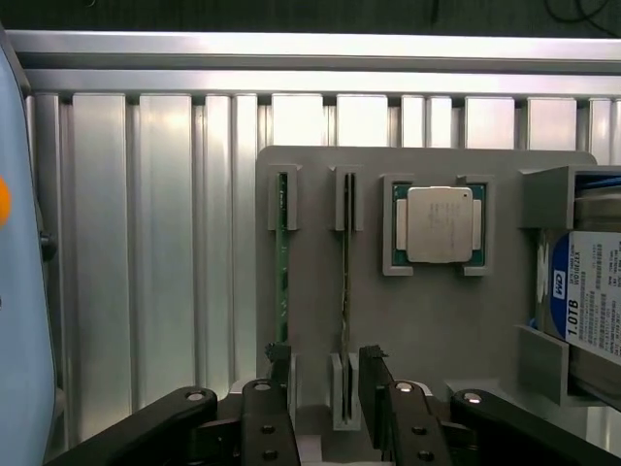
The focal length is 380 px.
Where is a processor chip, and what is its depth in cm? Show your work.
Pixel: (440, 224)
Edges: (439, 186), (439, 262)
Apparent size = 262 - 186 = 76 px
Actual size ≈ 4.3 cm
Depth = focal length × actual size / apparent size = 380 × 4.3 / 76 = 21.5 cm
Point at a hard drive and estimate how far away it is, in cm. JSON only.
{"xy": [593, 300], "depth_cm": 18.3}
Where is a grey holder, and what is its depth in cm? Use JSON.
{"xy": [320, 311], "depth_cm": 22.9}
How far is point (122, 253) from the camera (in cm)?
22.9
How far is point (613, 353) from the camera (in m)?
0.17
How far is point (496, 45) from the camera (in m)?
0.23
